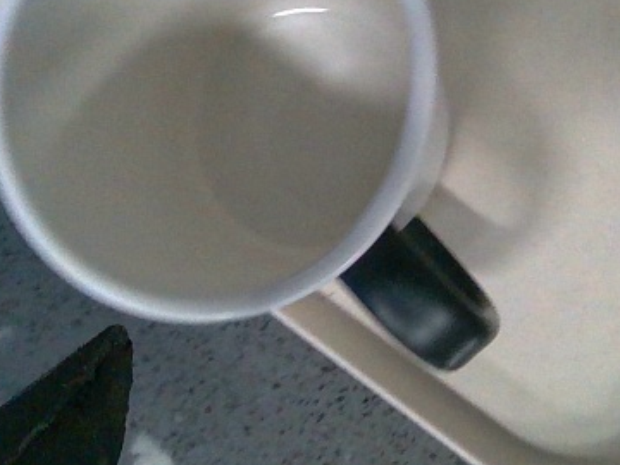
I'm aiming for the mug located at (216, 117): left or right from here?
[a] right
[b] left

[b]

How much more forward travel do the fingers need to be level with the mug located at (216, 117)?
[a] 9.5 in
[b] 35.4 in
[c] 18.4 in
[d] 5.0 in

[d]

